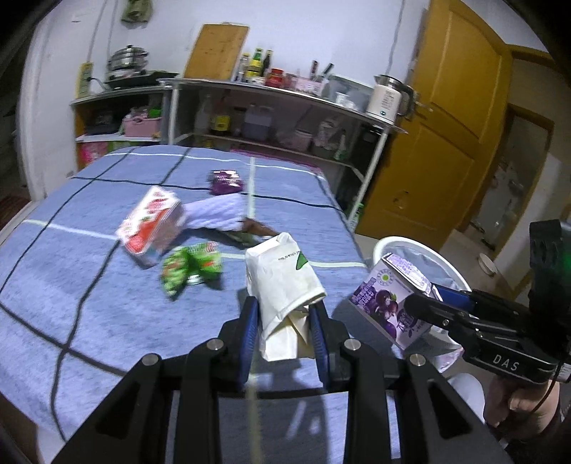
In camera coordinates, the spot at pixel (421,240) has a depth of 137.8 centimetres.
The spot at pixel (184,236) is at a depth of 25.2 centimetres.
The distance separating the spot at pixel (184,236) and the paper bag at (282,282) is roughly 18.1 centimetres.
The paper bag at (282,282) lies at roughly 12.1 centimetres from the camera.
